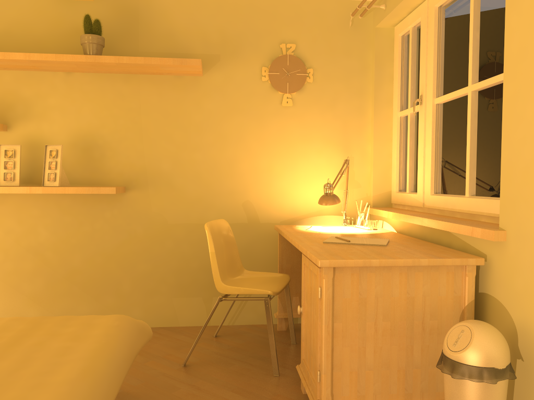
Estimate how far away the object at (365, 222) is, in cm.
298.9
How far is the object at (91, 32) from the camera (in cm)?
291.1
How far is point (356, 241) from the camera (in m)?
2.30
